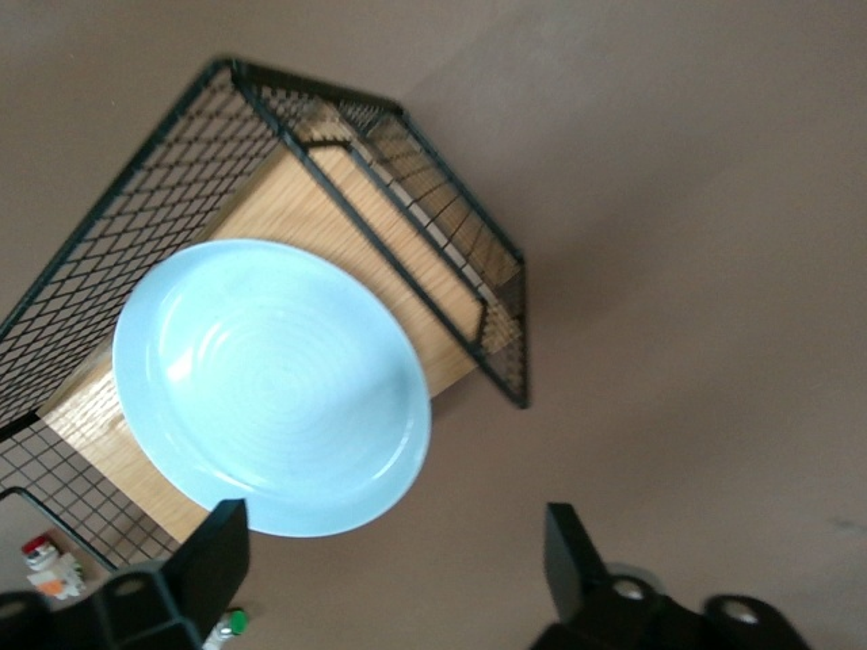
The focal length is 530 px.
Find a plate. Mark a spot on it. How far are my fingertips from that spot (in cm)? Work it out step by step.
Where the fingertips would meet: at (402, 517), depth ≈ 16.4 cm
Plate: at (272, 389), depth ≈ 28.8 cm
Forward = object depth − fingertip depth = 28.8 − 16.4 = 12.4 cm
Right of the fingertips ≈ -7.9 cm
Down from the fingertips ≈ -2.6 cm
Distance = √(forward² + right² + down²) = √(12.4² + (-7.9)² + (-2.6)²) = 14.9 cm
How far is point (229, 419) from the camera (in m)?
0.297
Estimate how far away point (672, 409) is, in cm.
45.0
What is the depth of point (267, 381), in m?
0.287
